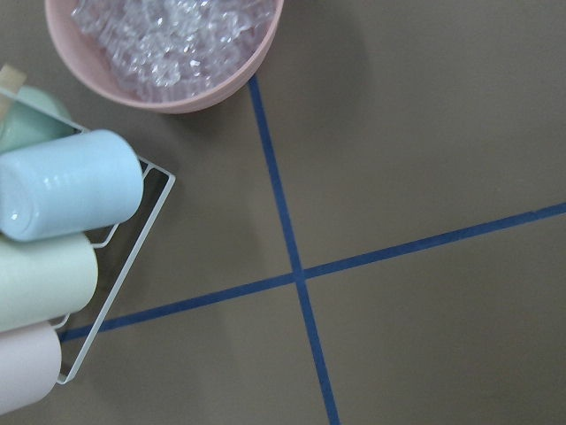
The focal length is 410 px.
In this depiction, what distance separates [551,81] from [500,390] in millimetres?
303

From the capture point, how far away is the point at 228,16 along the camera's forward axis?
0.363 meters

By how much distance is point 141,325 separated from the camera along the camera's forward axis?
16.07 inches

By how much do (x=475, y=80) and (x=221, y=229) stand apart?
0.956ft

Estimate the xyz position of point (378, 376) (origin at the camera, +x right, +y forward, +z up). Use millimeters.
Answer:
(90, 393, -154)

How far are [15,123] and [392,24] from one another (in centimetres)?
34.7

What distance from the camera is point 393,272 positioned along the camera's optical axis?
0.399m

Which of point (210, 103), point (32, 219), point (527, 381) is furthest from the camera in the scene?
point (527, 381)

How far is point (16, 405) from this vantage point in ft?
0.971

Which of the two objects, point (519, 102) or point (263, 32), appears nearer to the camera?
point (263, 32)

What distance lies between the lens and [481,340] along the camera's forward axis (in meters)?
0.390

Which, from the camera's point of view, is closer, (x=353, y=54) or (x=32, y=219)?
(x=32, y=219)

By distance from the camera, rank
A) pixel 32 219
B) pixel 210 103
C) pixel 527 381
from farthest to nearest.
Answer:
pixel 527 381, pixel 210 103, pixel 32 219

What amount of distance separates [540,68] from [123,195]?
40.6cm

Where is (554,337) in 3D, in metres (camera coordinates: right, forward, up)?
(0.256, 0.386, -0.116)

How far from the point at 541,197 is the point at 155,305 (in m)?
0.391

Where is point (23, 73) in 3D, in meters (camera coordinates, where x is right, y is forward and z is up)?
(-0.273, 0.430, 0.149)

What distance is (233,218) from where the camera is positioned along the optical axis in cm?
41.0

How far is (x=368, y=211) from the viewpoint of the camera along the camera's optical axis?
40.4 cm

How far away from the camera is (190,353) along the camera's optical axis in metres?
0.404

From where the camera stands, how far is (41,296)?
0.288 meters

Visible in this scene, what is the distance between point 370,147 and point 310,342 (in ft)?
0.654

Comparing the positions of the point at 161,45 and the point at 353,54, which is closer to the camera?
the point at 161,45
